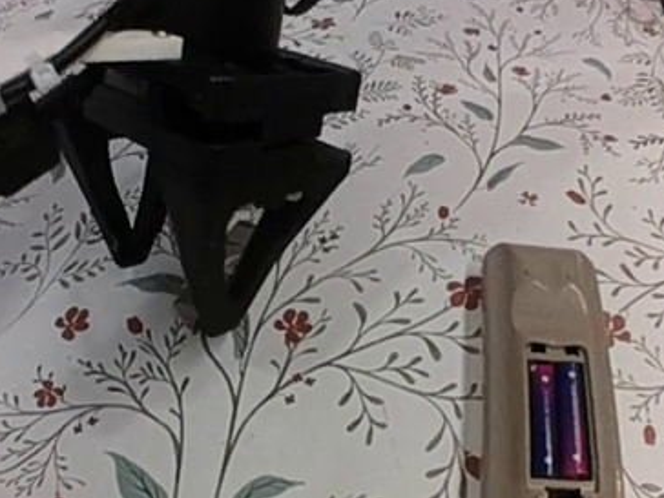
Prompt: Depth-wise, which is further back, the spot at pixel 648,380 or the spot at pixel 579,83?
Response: The spot at pixel 579,83

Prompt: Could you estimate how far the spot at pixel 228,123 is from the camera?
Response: About 6.8 in

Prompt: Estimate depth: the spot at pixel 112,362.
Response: About 9.3 in

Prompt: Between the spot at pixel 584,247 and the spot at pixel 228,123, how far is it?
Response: About 7.1 in

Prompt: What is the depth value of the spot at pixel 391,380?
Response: About 9.0 in

